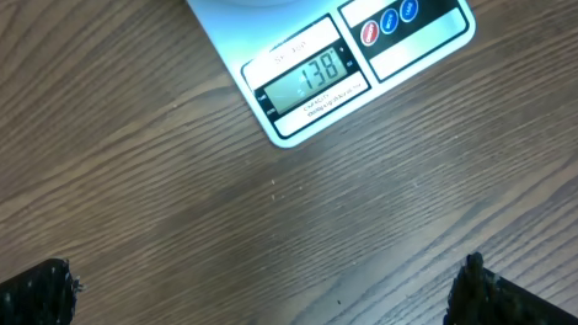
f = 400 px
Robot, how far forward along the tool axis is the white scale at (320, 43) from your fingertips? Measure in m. Around 0.187 metres forward.
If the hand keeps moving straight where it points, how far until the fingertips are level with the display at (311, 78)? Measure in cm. About 18.0 centimetres along the axis.
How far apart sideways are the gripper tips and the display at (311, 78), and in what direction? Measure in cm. 2.8 centimetres right to line up with the display at (311, 78).
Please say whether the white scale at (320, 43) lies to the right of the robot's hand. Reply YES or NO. YES.
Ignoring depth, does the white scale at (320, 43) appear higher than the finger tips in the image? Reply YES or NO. YES.
